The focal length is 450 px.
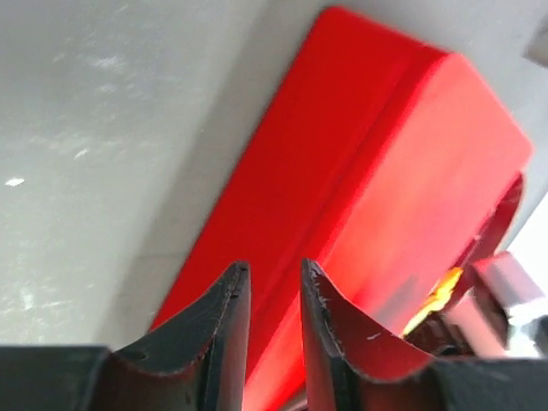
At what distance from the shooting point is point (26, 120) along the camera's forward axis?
6.16 inches

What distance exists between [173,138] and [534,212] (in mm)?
754

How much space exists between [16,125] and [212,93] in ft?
0.262

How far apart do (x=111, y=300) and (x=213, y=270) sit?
55mm

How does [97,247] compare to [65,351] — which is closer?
[65,351]

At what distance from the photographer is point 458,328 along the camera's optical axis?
0.901 ft

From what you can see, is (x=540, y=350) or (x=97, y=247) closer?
(x=97, y=247)

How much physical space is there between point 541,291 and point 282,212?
14.5 cm

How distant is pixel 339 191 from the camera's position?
0.635 feet

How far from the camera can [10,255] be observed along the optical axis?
180mm

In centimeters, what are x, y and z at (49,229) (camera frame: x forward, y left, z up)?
(18.5, 9.3, -1.0)

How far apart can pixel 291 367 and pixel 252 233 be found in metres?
0.080

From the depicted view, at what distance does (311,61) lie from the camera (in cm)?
21.1

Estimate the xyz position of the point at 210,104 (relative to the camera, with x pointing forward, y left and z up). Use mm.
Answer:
(204, 28, 45)

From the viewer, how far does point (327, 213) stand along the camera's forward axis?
19.6 centimetres

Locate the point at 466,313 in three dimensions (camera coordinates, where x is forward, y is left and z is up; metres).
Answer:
(0.275, -0.118, -0.066)

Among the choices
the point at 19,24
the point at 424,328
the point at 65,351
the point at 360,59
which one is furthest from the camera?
the point at 424,328

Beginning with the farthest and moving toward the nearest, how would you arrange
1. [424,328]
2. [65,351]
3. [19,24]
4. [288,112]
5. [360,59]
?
[424,328]
[288,112]
[360,59]
[19,24]
[65,351]

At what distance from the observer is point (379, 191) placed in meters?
0.200

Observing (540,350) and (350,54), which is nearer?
(350,54)

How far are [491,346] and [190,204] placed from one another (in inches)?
7.47

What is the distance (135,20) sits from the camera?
6.37 inches

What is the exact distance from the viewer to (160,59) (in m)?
0.176
